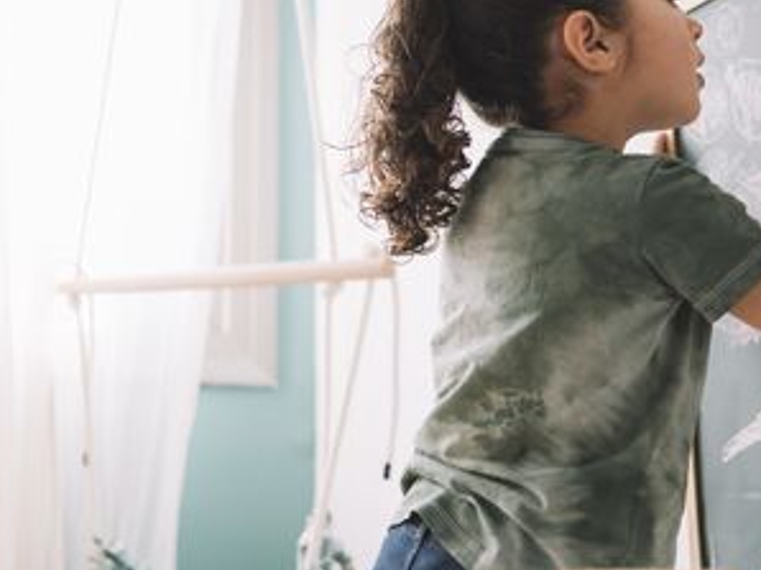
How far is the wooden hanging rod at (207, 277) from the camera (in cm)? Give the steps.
Edge pixels: (57, 290), (395, 266)
True size: about 39.1 cm
Size in pixels = sqrt((395 - 57)^2 + (290 - 266)^2) = 339 px
Focal length: about 1320 px
Depth = focal length * true size / size in pixels = 1320 * 39.1 / 339 = 152.2 cm
